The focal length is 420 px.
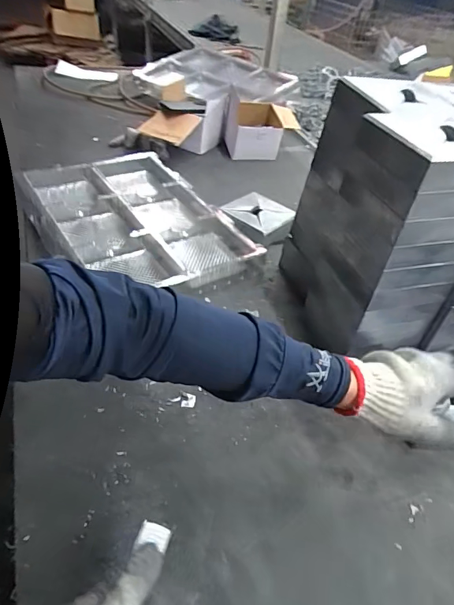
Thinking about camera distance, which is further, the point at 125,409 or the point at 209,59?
the point at 209,59

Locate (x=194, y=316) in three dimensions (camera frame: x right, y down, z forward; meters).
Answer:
(-0.029, 0.012, 0.385)

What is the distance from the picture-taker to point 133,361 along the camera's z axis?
1.232 ft

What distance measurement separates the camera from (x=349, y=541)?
463mm

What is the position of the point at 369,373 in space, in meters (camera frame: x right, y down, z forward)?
(0.145, 0.072, 0.432)

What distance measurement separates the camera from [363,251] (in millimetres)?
544

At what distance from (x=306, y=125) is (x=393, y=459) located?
3.731ft

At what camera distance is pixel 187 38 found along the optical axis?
229.0 cm

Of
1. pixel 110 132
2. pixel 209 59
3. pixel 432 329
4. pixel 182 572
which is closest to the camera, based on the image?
pixel 182 572

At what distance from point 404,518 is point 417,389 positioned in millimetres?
181

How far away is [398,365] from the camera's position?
43.7cm

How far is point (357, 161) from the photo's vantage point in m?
0.53

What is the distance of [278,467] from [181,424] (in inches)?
5.25

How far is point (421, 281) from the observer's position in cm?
54.7

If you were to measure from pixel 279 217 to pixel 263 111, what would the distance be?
438mm

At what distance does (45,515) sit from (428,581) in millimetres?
411

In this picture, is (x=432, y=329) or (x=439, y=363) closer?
(x=439, y=363)

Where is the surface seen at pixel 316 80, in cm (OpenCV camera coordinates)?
(39.0, -96.4, 183.9)

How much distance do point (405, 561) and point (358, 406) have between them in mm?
196

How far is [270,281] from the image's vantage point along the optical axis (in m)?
0.79

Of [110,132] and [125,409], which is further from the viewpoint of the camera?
[110,132]

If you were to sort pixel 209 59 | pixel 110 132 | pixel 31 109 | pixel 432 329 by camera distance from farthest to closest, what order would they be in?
1. pixel 209 59
2. pixel 31 109
3. pixel 110 132
4. pixel 432 329

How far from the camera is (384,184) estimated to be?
1.605ft
